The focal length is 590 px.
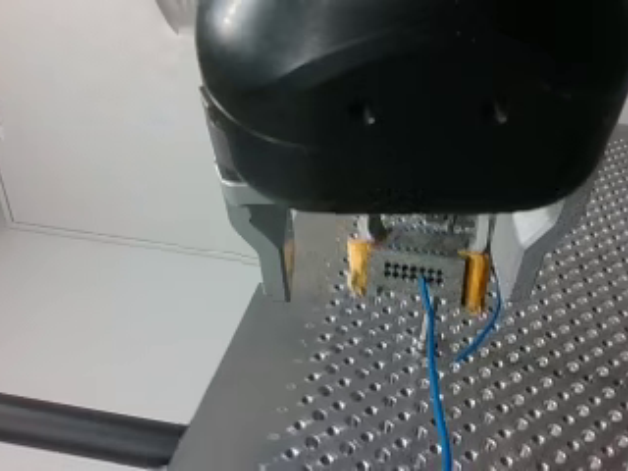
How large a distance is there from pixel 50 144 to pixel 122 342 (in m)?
0.56

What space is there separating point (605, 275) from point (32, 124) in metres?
1.44

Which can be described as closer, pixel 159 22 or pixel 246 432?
pixel 246 432

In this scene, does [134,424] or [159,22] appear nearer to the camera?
[134,424]

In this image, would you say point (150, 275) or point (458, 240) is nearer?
point (458, 240)

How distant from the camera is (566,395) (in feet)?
1.24

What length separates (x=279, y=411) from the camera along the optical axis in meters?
0.36

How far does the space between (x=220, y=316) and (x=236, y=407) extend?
1.11 m

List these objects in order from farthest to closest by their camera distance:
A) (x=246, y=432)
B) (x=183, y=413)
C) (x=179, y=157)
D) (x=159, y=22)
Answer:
(x=179, y=157), (x=159, y=22), (x=183, y=413), (x=246, y=432)

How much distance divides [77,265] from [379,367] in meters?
1.36

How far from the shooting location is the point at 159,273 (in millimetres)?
1573

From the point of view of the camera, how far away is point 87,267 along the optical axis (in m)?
1.58

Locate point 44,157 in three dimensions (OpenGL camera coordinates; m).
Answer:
(-0.690, 0.198, -1.588)

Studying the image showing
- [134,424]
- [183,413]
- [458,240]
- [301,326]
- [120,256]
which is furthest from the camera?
[120,256]

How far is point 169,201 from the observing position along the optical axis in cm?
156.9

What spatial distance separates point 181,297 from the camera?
1.50 m

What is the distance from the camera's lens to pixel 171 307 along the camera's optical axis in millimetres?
1468

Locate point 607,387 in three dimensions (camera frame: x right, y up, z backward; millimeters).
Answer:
(195, -101, -384)

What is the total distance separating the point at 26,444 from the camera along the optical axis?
38.4 centimetres

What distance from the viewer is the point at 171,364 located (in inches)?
51.79

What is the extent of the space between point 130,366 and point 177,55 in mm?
681

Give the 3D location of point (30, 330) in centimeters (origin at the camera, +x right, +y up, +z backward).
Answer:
(-63.8, -21.6, -138.6)

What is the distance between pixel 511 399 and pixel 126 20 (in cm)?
123.4
